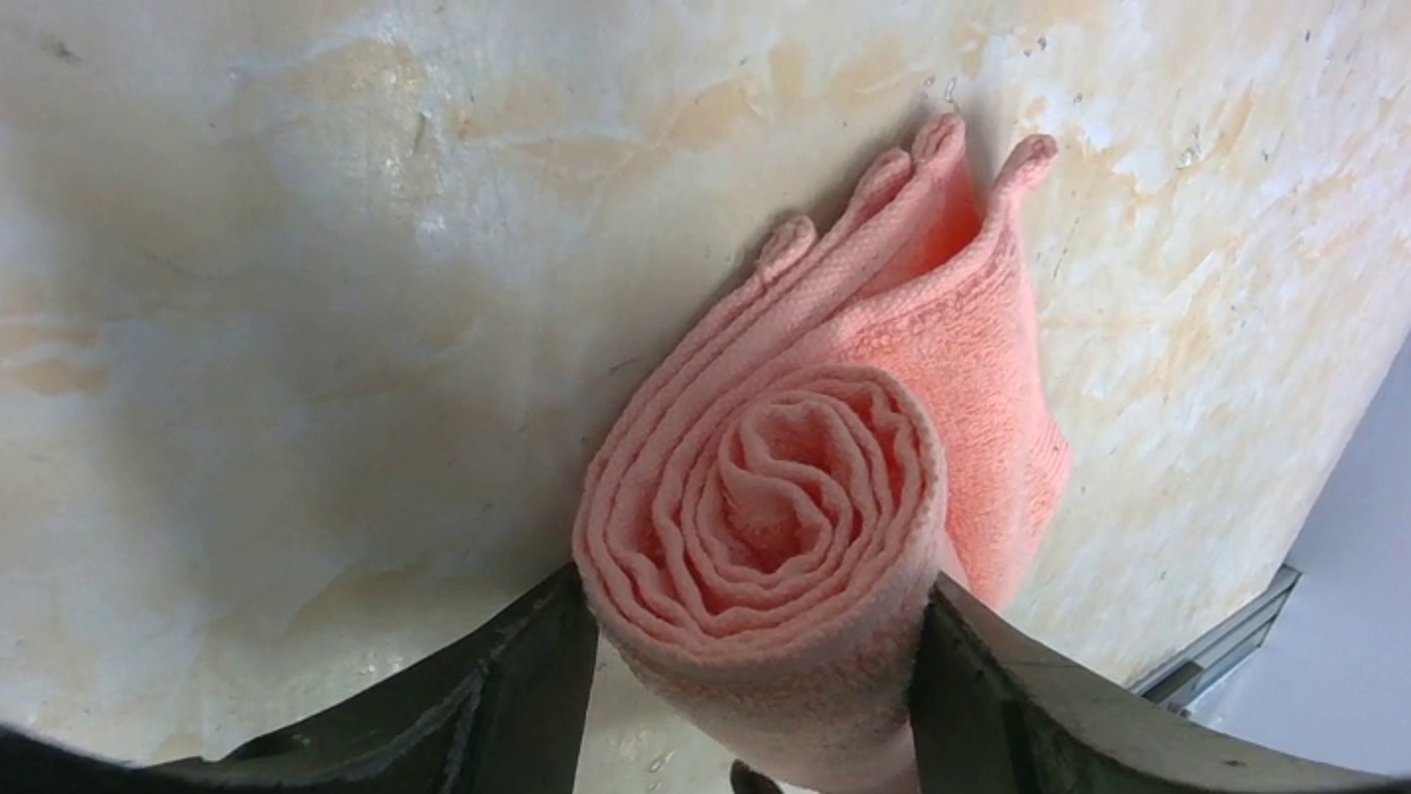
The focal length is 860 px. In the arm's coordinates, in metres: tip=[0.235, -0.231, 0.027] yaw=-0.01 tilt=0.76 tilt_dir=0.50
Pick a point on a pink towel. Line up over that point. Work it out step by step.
Pink towel: pixel (835, 459)
Spot straight below the gripper: (742, 584)
Error right in the image ~ 0.008 m
Error up in the image ~ 0.028 m
Image right, in the arm's axes = (cos(yaw), sin(yaw)) = (cos(-0.01), sin(-0.01)) = (1.000, -0.010)
Image up, in the arm's axes = (-sin(yaw), cos(yaw)) = (0.010, 1.000)
Move = error right * image right + error up * image up = 0.008 * (1.000, -0.010) + 0.028 * (0.010, 1.000) = (0.008, 0.028) m
New position = tip + move = (0.235, -0.231) + (0.008, 0.028) = (0.243, -0.203) m
Distance to move = sqrt(0.008**2 + 0.028**2) = 0.029 m
Lined up before moving (within 0.02 m)? 0.029 >= 0.02, so no
